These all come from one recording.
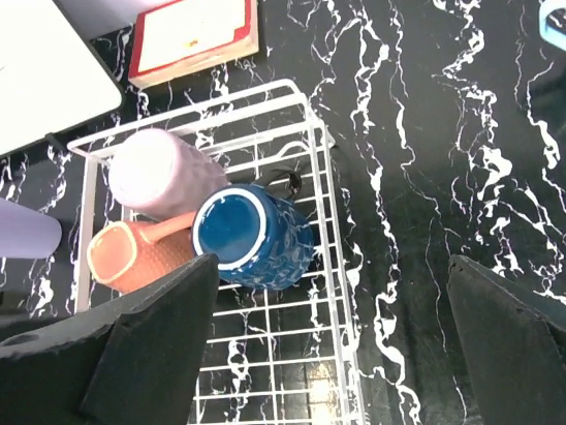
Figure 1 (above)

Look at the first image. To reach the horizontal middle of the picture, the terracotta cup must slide right.
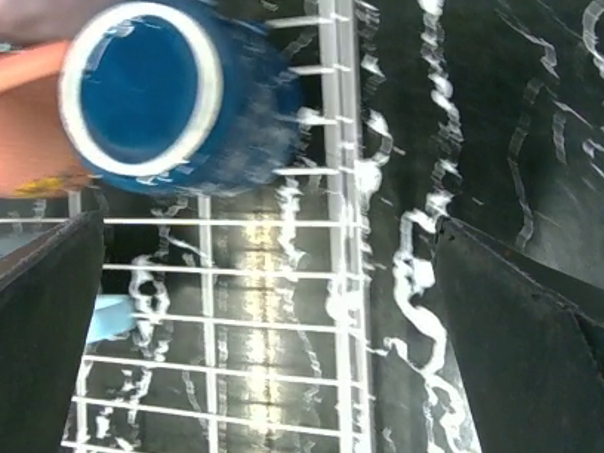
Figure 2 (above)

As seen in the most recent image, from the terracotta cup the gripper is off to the right.
